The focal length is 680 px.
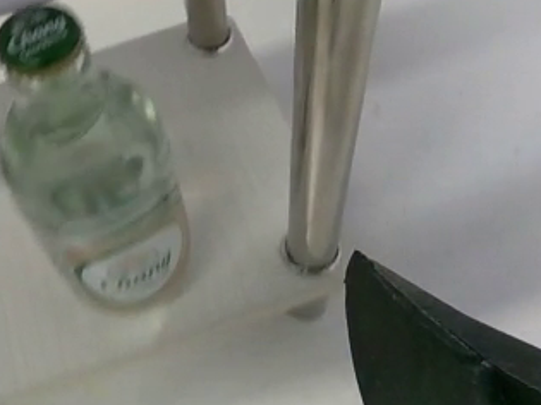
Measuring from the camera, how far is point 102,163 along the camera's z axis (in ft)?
0.753

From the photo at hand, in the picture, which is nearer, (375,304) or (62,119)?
(375,304)

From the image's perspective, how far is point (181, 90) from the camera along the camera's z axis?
39.5 centimetres

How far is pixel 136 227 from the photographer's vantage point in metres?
0.251

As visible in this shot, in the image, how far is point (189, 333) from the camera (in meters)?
0.322

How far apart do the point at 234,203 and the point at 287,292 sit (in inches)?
2.21

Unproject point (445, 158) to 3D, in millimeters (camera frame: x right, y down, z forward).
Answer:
(111, -28, 451)

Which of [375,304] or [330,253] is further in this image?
[330,253]

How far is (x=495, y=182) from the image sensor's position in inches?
17.38

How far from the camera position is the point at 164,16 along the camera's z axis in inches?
20.12

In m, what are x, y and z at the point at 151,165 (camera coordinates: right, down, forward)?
(-0.044, -0.014, 0.246)

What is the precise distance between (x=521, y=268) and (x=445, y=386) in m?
0.339

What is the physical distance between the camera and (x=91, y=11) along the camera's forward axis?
516 mm

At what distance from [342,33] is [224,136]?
0.184 meters

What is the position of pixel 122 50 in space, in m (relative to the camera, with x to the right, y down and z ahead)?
(-0.092, -0.095, 0.411)

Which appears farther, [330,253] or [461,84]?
[461,84]

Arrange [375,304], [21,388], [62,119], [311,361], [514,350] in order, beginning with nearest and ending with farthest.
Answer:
1. [514,350]
2. [375,304]
3. [62,119]
4. [21,388]
5. [311,361]

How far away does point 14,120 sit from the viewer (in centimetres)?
22.2

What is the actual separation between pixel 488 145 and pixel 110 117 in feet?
0.985

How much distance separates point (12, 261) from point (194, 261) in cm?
9.6

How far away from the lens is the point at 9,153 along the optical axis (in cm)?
22.8

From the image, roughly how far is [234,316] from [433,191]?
0.570 ft

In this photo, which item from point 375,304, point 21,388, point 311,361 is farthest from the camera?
point 311,361
